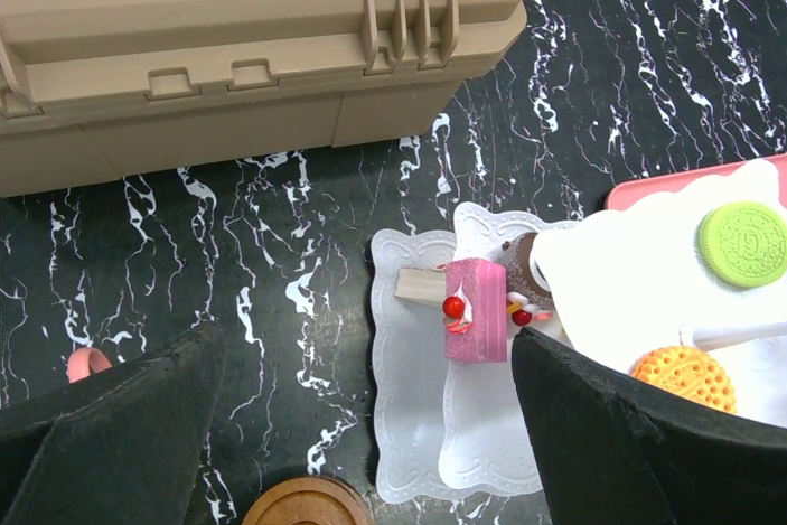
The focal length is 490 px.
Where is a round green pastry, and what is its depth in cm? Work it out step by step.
Position in the image: (747, 246)
Endpoints: (746, 202), (746, 287)
Apparent size = 287 − 202 = 85 px
True size ≈ 4.4 cm
Depth = focal length × true size ÷ apparent size = 490 × 4.4 ÷ 85 = 25.4 cm
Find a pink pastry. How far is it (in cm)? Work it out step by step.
Position in the image: (476, 333)
Endpoints: (476, 259), (476, 362)
Apparent size = 362 − 259 = 103 px
True size ≈ 6.6 cm
Depth = focal length × true size ÷ apparent size = 490 × 6.6 ÷ 103 = 31.4 cm
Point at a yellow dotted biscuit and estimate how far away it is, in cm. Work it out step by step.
Position in the image: (681, 369)
Endpoints: (645, 356), (733, 390)
Apparent size = √((733 − 645)² + (390 − 356)²) = 94 px
True size ≈ 4.3 cm
Depth = focal length × true size ÷ apparent size = 490 × 4.3 ÷ 94 = 22.4 cm
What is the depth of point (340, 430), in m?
0.441
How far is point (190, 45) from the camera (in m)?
0.285
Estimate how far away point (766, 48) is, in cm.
63.8
